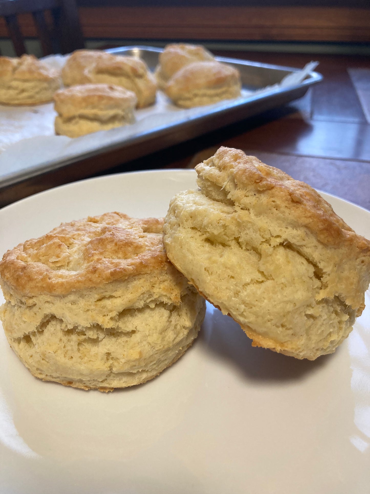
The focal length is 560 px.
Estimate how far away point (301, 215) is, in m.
0.224
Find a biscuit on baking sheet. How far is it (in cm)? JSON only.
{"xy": [111, 73], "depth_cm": 46.8}
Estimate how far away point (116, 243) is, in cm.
24.3
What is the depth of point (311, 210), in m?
0.225
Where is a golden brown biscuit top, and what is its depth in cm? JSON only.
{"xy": [92, 99], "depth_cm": 39.2}
